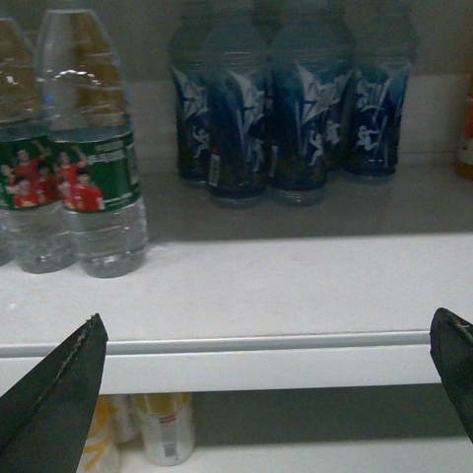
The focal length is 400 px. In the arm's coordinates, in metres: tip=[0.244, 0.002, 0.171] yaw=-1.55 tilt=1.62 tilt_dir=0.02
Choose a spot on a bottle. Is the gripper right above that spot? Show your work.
Bottle: at (79, 69)
Going straight down, the gripper lands: below the picture
Gap right in the picture ≈ -0.107 m
Gap up in the picture ≈ 0.209 m
Picture right, in the arm's axes = (cos(yaw), sin(yaw)) = (cos(-1.55), sin(-1.55)) = (0.021, -1.000)
Picture up, in the arm's axes = (-sin(yaw), cos(yaw)) = (1.000, 0.021)
Move = gap right * picture right + gap up * picture up = -0.107 * (0.021, -1.000) + 0.209 * (1.000, 0.021) = (0.207, 0.111) m
New position = tip + move = (0.244, 0.002) + (0.207, 0.111) = (0.451, 0.113) m
Length of the move = sqrt(0.207^2 + 0.111^2) = 0.235 m
Lined up (within 0.02 m)? 0.235 >= 0.02, so no
